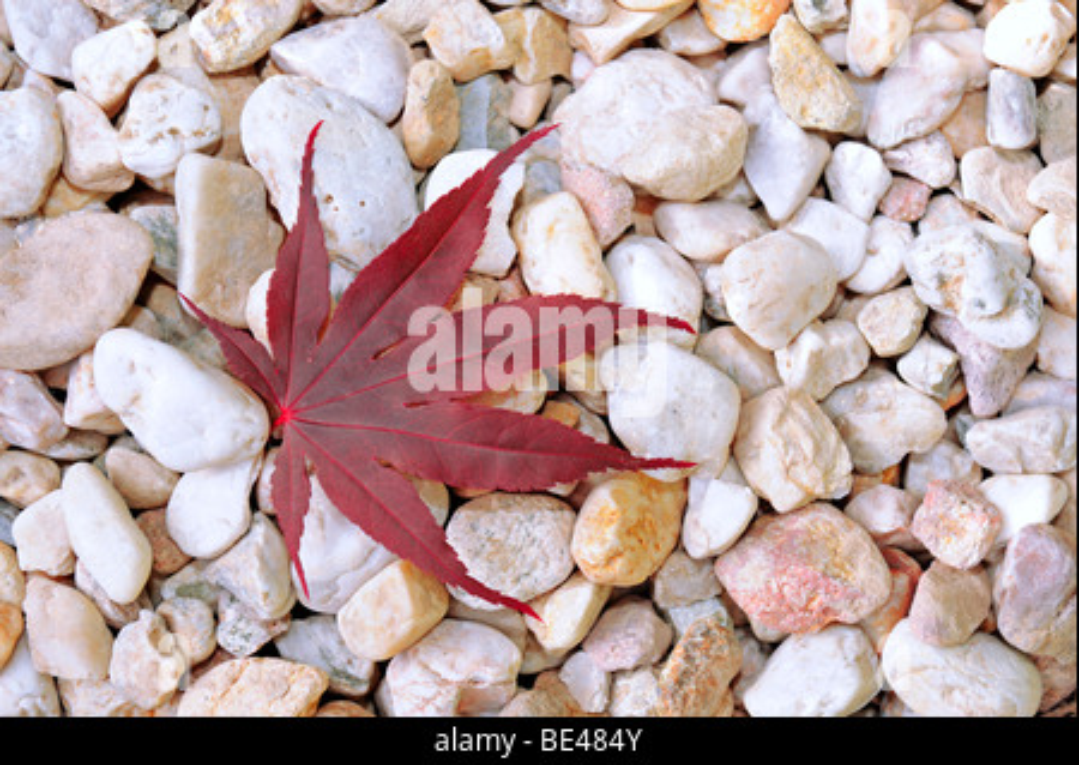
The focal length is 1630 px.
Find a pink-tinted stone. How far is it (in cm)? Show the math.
Location: (806, 571)
Edge pixels: (715, 569), (888, 571)
Apparent span = sqrt((888 - 715)**2 + (571 - 569)**2) = 173 px
Actual span ~ 2.9 cm
Distance = focal length * actual span / apparent span = 1630 * 2.9 / 173 = 27.3 cm
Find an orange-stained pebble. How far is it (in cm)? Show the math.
Location: (893, 600)
Edge pixels: (876, 648), (907, 555)
Apparent span = sqrt((907 - 876)**2 + (648 - 555)**2) = 98 px
Actual span ~ 1.7 cm
Distance = focal length * actual span / apparent span = 1630 * 1.7 / 98 = 28.3 cm
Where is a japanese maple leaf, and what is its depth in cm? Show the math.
Location: (387, 396)
Edge pixels: (286, 238), (531, 612)
Apparent span = sqrt((531 - 286)**2 + (612 - 238)**2) = 447 px
Actual span ~ 7.2 cm
Distance = focal length * actual span / apparent span = 1630 * 7.2 / 447 = 26.3 cm
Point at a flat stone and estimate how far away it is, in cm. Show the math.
Location: (339, 164)
Edge pixels: (260, 87), (396, 236)
Apparent span = sqrt((396 - 260)**2 + (236 - 87)**2) = 202 px
Actual span ~ 3.4 cm
Distance = focal length * actual span / apparent span = 1630 * 3.4 / 202 = 27.4 cm
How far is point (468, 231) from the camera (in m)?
0.262
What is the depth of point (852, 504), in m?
0.285
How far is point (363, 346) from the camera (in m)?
0.263
